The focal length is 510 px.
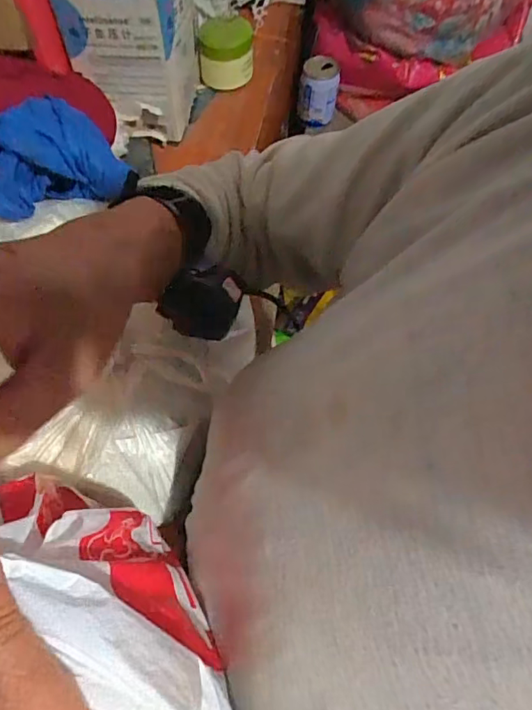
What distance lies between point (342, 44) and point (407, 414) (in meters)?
0.823

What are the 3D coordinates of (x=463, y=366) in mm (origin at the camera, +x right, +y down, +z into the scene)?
(71, 5, 194)

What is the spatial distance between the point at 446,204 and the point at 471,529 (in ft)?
0.480

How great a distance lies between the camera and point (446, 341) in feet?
0.667

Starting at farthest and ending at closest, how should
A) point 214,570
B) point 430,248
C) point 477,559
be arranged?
point 214,570 > point 430,248 > point 477,559

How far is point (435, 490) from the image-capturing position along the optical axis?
18.4 cm

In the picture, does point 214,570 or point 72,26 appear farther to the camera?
point 72,26

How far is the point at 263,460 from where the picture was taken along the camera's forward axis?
0.270 meters

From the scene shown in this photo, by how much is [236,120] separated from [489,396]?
60.6 centimetres

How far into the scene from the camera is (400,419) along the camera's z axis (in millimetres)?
204

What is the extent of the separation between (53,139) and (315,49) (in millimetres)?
610

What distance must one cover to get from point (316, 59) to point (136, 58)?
0.422 m

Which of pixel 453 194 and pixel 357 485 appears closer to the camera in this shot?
pixel 357 485

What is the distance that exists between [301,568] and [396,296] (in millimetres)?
131

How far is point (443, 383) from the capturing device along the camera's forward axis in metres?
0.196

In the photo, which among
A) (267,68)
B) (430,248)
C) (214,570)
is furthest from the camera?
(267,68)

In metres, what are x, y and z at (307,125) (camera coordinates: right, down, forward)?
(0.068, -0.400, 0.925)

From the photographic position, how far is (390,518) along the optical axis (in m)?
0.194

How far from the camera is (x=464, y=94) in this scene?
0.261 metres

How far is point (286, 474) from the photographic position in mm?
251

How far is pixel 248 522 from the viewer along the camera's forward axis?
269mm

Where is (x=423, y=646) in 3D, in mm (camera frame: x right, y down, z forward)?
(54, 102, 179)

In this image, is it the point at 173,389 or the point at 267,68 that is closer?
the point at 173,389
